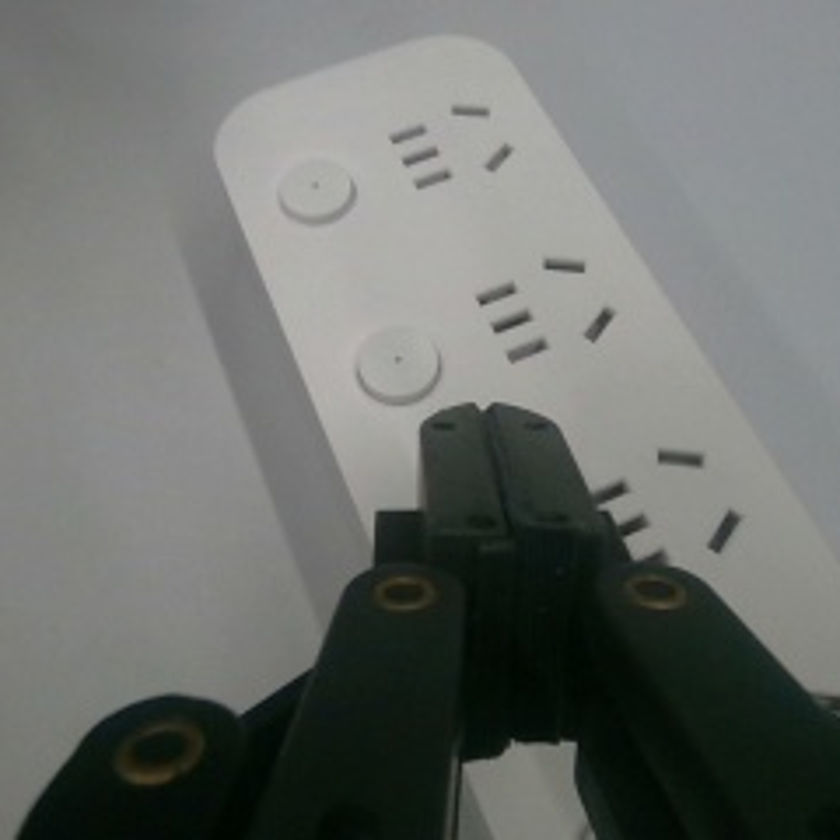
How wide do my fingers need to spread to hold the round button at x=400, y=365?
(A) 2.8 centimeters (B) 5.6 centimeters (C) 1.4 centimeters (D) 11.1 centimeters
(C) 1.4 centimeters
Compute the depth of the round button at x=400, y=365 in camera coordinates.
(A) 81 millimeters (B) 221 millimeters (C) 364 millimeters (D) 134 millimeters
(D) 134 millimeters
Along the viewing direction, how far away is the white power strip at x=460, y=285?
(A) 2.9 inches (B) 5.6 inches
(B) 5.6 inches
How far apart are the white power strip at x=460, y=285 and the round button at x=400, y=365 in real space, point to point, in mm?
21 millimeters
